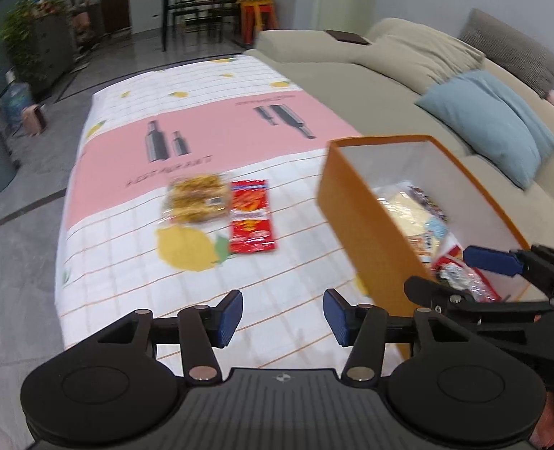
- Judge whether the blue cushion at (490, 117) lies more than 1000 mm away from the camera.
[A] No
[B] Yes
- [A]
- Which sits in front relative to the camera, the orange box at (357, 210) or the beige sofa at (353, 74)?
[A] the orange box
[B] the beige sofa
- [A]
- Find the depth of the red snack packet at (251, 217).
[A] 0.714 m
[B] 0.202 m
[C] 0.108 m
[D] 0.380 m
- [D]
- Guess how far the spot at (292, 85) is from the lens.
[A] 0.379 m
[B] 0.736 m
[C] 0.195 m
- [B]
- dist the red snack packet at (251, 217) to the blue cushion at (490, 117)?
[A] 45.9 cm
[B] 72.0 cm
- [B]
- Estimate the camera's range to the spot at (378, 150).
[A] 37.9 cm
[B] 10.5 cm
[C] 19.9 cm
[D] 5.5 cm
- [A]
